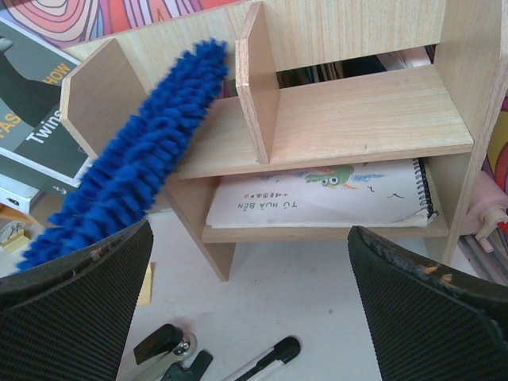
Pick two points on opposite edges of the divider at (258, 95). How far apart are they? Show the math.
Physical size ≈ 12.6 cm
Edge pixels: (245, 21), (270, 154)
Size in pixels = √((270 − 245)² + (154 − 21)²) = 135 px
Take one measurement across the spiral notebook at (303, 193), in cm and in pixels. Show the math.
Physical size ≈ 28.4 cm
Edge pixels: (215, 194), (428, 192)
Size in pixels = √((428 − 215)² + (194 − 192)²) = 213 px
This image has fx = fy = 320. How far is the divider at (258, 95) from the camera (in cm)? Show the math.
Depth = focal length × physical size / size in pixels = 320 × 12.6 / 135 = 29.9 cm
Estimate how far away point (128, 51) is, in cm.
39.3
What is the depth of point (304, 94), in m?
0.388
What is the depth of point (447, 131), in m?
0.282
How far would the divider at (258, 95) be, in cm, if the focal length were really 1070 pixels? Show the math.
Depth = focal length × physical size / size in pixels = 1070 × 12.6 / 135 = 99.9 cm
